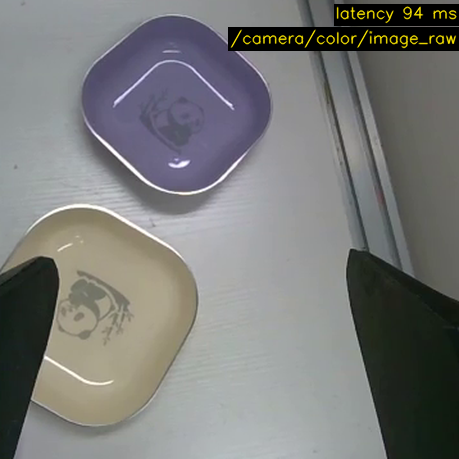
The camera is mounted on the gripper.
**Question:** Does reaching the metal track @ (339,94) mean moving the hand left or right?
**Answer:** right

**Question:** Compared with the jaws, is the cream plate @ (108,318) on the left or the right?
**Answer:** left

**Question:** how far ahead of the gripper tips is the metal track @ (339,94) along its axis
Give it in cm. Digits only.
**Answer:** 32.9

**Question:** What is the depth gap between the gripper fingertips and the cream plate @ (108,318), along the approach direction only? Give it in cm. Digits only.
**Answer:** 10.7

